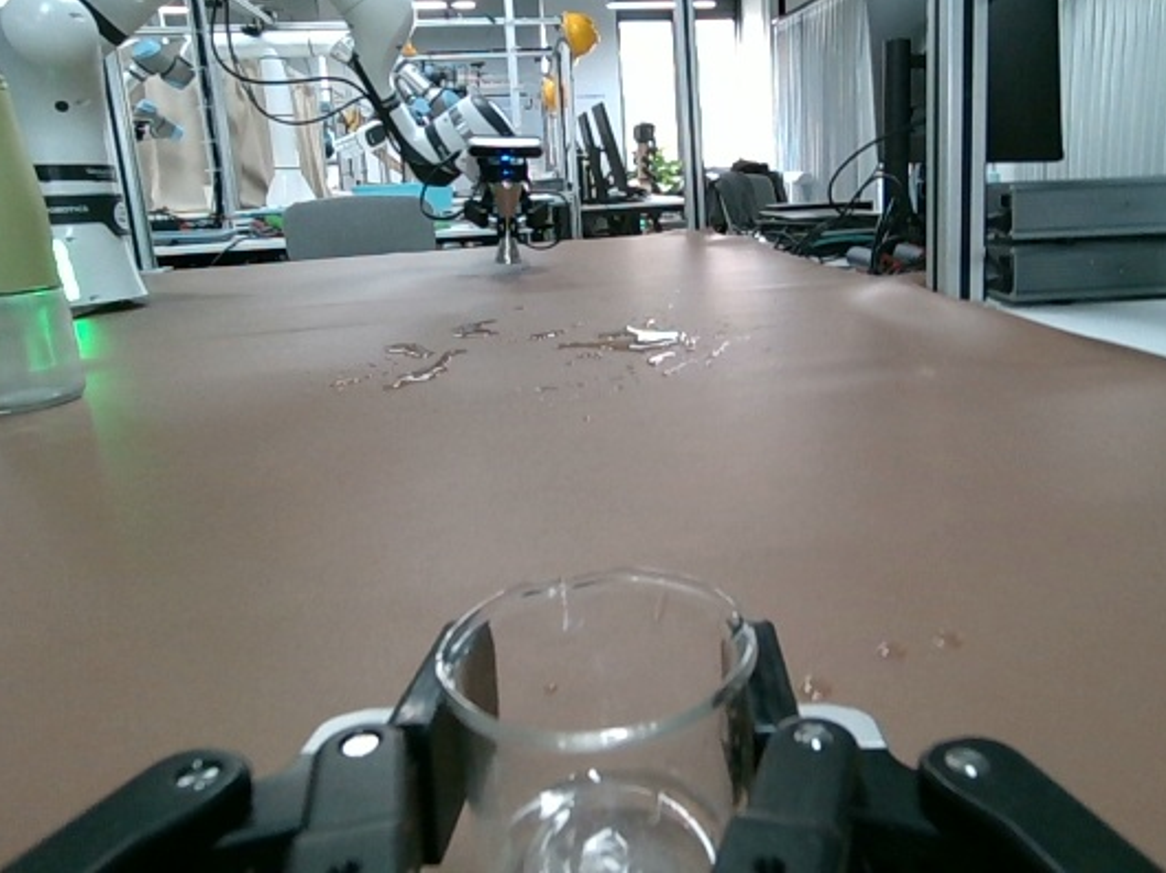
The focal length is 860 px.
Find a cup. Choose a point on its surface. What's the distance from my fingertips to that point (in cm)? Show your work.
Where the fingertips would meet: at (611, 658), depth ≈ 16.4 cm
Cup: at (610, 764), depth ≈ 11.8 cm
Ahead = object depth - fingertip depth = 11.8 - 16.4 = -4.6 cm
Right of the fingertips ≈ 0.3 cm
Down from the fingertips ≈ -0.2 cm
Straight-line distance = sqrt(ahead^2 + right^2 + down^2) = sqrt((-4.6)^2 + 0.3^2 + (-0.2)^2) = 4.6 cm
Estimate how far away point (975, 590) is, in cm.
28.4
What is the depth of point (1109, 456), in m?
0.401
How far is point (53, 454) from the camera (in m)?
0.500
